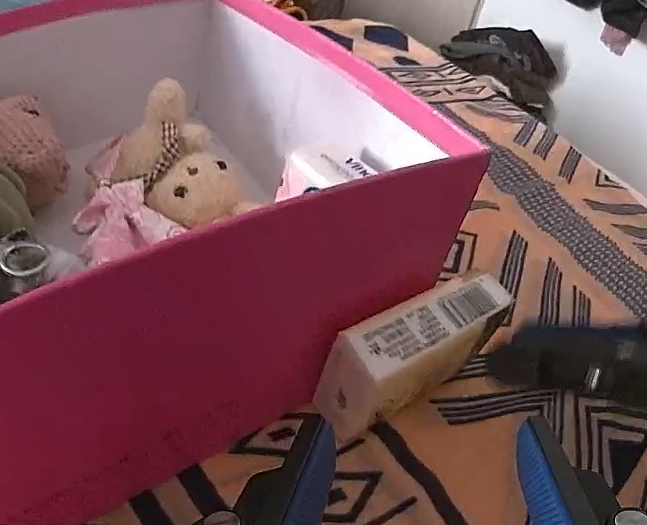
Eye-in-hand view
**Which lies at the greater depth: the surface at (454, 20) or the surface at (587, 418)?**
the surface at (454, 20)

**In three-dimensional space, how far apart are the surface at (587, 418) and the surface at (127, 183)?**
25.1 cm

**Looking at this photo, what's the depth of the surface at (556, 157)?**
40.2 cm

